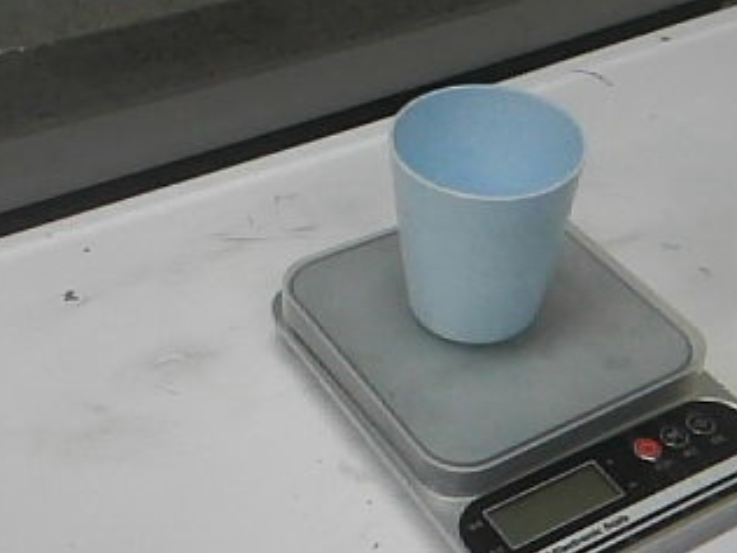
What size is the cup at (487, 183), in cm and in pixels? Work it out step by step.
Physical size ≈ 10.0 cm
Edge pixels: (487, 87), (487, 341)
Size in the image = 341 − 87 = 254 px
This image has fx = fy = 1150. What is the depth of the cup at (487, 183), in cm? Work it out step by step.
Depth = focal length × physical size / size in the image = 1150 × 10.0 / 254 = 45.3 cm
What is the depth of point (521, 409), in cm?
45.5
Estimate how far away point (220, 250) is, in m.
0.570
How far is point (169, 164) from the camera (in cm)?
60.4
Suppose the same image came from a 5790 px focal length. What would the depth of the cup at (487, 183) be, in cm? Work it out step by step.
Depth = focal length × physical size / size in the image = 5790 × 10.0 / 254 = 228.0 cm
